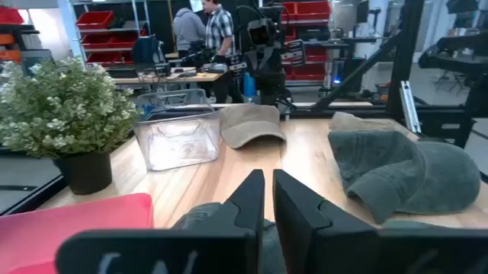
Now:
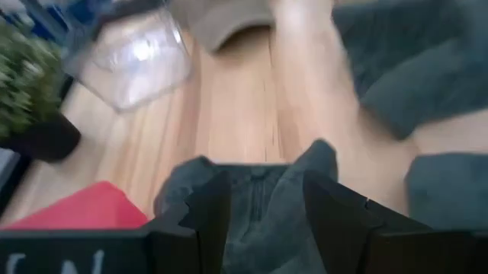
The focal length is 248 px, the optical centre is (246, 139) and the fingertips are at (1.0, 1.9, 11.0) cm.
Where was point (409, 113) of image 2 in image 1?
[383, 201]
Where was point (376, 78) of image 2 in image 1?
[358, 178]
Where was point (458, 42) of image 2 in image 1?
[411, 161]
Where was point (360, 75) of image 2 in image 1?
[347, 178]
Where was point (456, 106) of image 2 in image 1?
[416, 206]
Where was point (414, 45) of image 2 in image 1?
[383, 162]
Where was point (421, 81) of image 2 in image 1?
[389, 178]
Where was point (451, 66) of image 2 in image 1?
[409, 173]
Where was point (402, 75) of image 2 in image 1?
[377, 174]
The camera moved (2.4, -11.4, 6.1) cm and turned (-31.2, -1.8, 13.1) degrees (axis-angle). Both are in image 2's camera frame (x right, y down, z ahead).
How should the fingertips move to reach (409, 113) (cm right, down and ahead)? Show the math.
In image 1: (383, 201)
Lens distortion: small
Corrected for the turn = (383, 201) rotated by (31.2, 1.8, -13.1) degrees = (396, 26)
Parallax in y = 26 - 113 = -87 px
Pixels from centre = 26 - 139 = -113 px
Depth = (focal length * move down - pixels from centre * move ahead) / parallax = (248 * (-11.4) - (-113) * 6.1) / (-87) = (-2827.2 - (-689.3)) / (-87) = -2137.9 / (-87) = 24.6 cm
Right of the camera ~ 16.5 cm
Down from the camera ~ -2.7 cm
Offset = (right, down, depth) - fingertips = (16.5, -2.7, 24.6) - (1.0, 1.9, 11.0) = (15.5, -4.6, 13.6) cm
Would closing now pinch that exact spot? no
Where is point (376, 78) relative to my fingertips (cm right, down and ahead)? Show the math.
In image 1: (358, 178)
Lens distortion: small
Corrected for the turn = (358, 178) rotated by (31.2, 1.8, -13.1) degrees = (369, 6)
Parallax in y = 6 - 78 = -72 px
Pixels from centre = 6 - 139 = -133 px
Depth = (focal length * move down - pixels from centre * move ahead) / parallax = (248 * (-11.4) - (-133) * 6.1) / (-72) = (-2827.2 - (-811.3)) / (-72) = -2015.9 / (-72) = 28.0 cm
Right of the camera ~ 14.8 cm
Down from the camera ~ -7.0 cm
Offset = (right, down, depth) - fingertips = (14.8, -7.0, 28.0) - (1.0, 1.9, 11.0) = (13.8, -8.9, 17.0) cm
Would closing now pinch that exact spot? no
